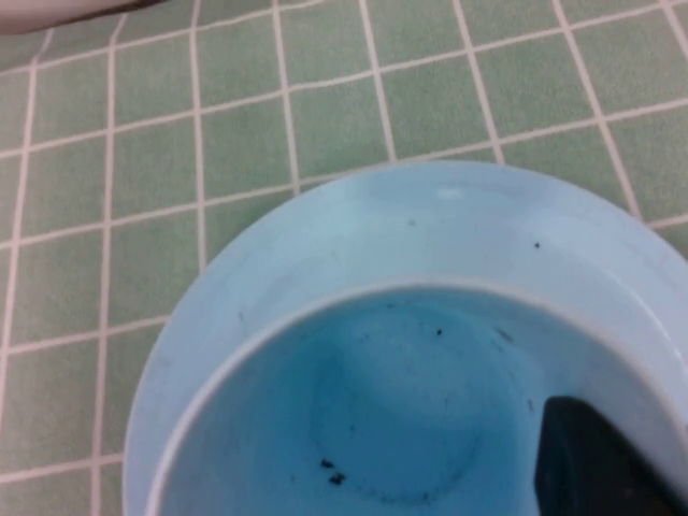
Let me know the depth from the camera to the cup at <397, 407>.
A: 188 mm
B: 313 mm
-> A
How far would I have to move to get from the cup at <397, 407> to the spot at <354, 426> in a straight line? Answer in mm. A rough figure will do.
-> 14 mm
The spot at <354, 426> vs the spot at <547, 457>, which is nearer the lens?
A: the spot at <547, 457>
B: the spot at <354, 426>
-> A
